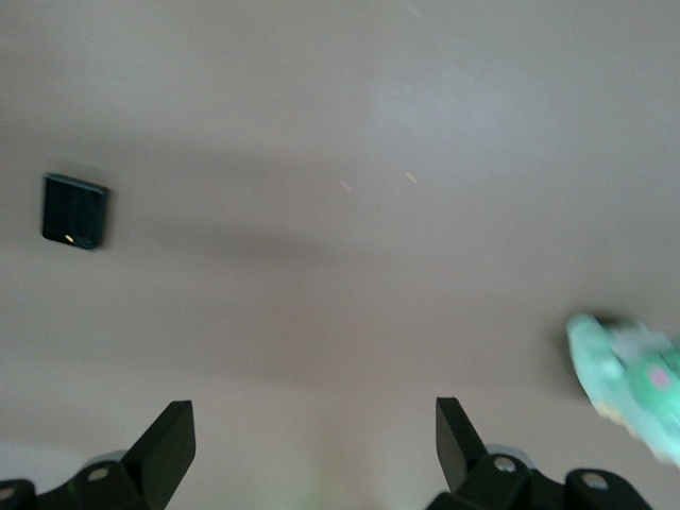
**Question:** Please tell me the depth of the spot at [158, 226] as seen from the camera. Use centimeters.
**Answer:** Estimated at 52 cm.

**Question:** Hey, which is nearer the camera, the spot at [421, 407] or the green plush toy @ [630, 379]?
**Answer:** That would be the green plush toy @ [630, 379].

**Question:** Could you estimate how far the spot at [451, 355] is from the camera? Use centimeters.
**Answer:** About 56 cm.

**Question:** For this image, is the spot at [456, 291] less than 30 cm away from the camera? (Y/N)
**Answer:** N

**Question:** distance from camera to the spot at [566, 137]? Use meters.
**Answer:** Its depth is about 0.48 m.

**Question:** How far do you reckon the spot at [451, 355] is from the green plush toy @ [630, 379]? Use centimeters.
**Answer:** approx 20 cm

